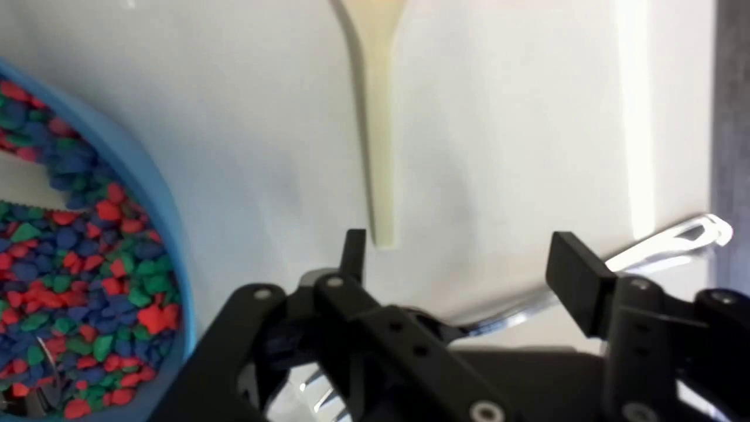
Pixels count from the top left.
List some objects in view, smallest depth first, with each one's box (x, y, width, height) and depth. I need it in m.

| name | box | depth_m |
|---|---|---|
| blue bowl | [0, 59, 196, 363] | 0.134 |
| wooden spoon | [340, 0, 66, 249] | 0.167 |
| metal fork | [299, 213, 434, 209] | 0.208 |

